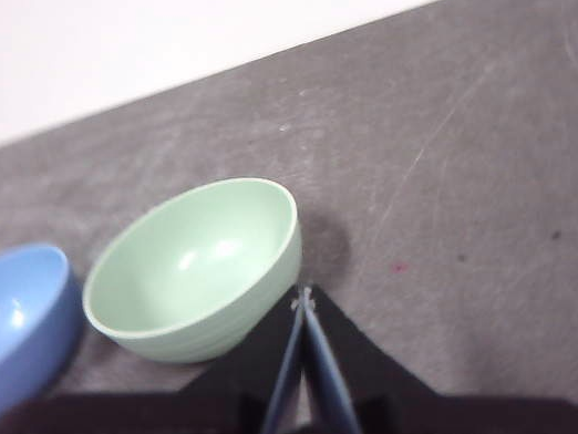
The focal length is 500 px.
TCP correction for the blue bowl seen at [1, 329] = Left: 230 mm and down: 157 mm.
